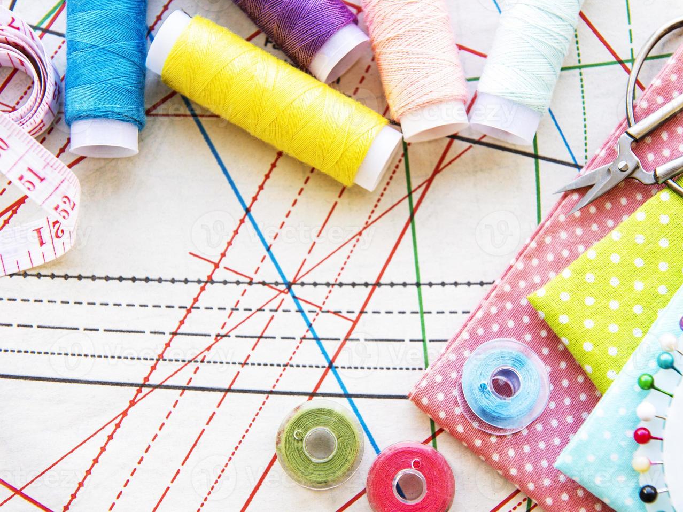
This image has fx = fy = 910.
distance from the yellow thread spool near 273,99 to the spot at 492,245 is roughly 6 centimetres
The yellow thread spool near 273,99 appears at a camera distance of 22 centimetres.
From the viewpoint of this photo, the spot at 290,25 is 22 centimetres away.
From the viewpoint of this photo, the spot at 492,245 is 23 centimetres away.
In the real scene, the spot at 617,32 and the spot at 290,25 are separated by 8 centimetres, point to point.
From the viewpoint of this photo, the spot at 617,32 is 23 centimetres away.
